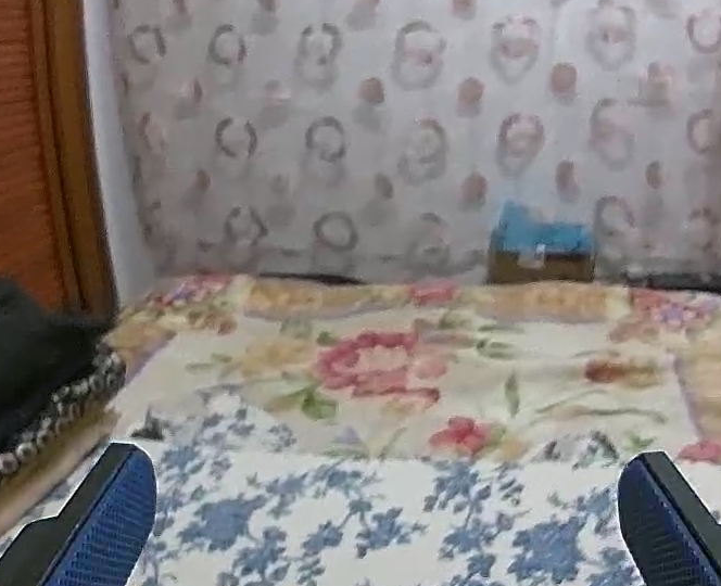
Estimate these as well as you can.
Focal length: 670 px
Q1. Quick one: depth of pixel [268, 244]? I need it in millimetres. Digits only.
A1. 2311

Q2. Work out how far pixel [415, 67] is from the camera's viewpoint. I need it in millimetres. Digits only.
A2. 2021

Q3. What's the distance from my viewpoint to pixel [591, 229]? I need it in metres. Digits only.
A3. 2.05

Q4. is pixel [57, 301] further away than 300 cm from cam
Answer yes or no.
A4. No.

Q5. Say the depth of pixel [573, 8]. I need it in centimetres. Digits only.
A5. 185

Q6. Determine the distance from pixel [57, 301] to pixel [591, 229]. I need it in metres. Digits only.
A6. 1.57

